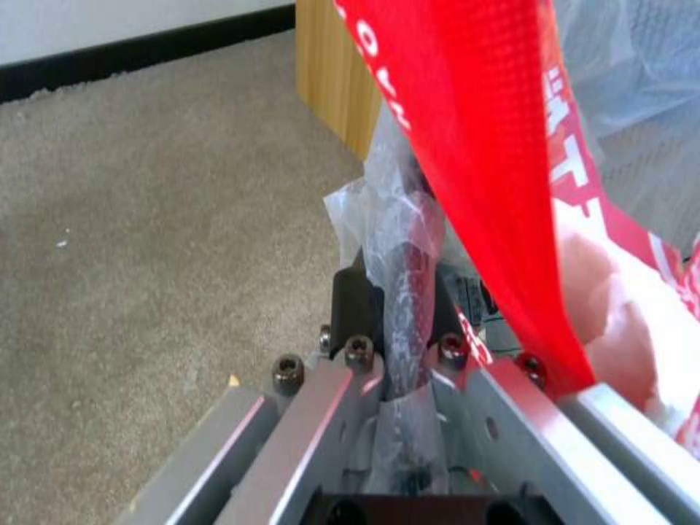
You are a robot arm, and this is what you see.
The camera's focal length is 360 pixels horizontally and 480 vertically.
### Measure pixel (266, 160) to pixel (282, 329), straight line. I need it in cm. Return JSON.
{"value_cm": 29.2}

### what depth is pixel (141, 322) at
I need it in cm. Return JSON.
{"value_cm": 45.0}

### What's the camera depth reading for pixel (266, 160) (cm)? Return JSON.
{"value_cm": 65.9}

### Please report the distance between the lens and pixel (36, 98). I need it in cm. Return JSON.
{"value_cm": 68.7}

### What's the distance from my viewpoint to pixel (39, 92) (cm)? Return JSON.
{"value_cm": 69.4}

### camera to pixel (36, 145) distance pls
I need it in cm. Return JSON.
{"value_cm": 61.5}

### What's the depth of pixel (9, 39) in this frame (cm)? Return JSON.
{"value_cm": 65.5}

